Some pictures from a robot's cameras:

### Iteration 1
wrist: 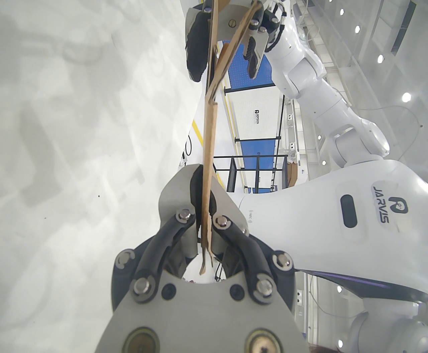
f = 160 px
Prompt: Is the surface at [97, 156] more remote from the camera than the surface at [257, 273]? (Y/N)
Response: Y

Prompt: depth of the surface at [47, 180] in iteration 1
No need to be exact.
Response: That's 17 cm.

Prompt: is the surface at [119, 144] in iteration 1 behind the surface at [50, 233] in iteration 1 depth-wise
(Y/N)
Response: Y


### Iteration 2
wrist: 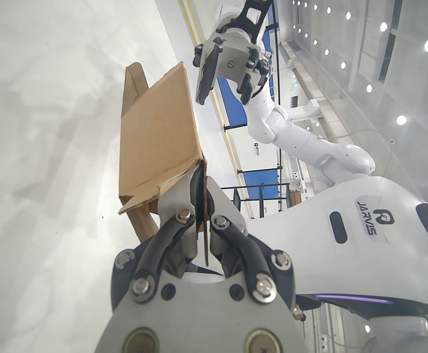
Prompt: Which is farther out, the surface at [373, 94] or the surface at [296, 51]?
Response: The surface at [296, 51] is more distant.

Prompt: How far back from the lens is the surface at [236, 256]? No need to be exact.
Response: About 7 cm.


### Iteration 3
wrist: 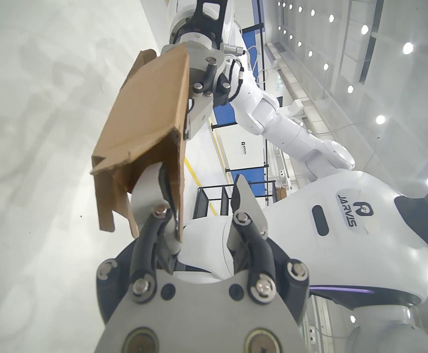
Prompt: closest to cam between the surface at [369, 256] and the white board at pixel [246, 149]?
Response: The surface at [369, 256] is closer.


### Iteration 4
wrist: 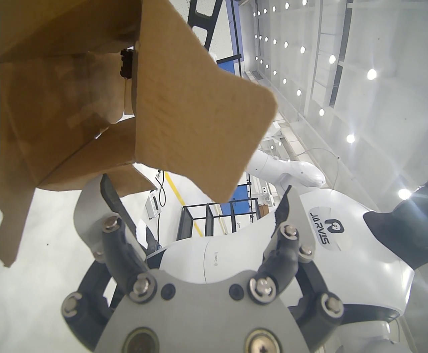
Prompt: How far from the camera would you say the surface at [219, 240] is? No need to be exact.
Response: The depth is 51 cm.

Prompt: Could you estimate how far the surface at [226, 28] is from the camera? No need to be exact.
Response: Its depth is about 219 cm.

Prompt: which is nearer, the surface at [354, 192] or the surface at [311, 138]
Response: The surface at [354, 192].


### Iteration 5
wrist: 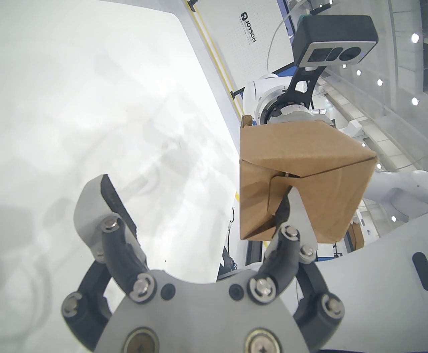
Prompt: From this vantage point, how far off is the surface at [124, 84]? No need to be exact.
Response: Around 27 cm.

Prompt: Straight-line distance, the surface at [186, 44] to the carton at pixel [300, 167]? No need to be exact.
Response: The distance is about 58 cm.

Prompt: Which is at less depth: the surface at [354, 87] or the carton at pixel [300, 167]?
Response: Looks like the carton at pixel [300, 167].

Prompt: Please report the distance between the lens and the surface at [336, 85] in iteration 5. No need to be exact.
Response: Somewhere near 514 cm.

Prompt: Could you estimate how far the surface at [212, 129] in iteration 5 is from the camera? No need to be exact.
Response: Depth: 53 cm.

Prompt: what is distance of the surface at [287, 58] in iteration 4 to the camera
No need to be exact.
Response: About 490 cm.

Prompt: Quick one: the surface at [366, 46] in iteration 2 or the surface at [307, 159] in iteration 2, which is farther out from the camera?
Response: The farther one is the surface at [366, 46] in iteration 2.

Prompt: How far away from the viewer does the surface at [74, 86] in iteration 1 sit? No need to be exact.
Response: Close to 19 cm.

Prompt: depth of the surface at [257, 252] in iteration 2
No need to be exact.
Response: Maybe 7 cm.

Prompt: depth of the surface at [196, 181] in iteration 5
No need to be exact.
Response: The depth is 40 cm.

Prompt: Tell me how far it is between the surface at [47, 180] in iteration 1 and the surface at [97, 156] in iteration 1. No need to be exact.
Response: My estimate is 7 cm.

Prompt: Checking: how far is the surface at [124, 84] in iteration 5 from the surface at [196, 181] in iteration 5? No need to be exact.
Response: Looks like 24 cm.

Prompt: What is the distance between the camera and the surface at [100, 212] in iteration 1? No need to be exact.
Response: It's roughly 23 cm from the lens.

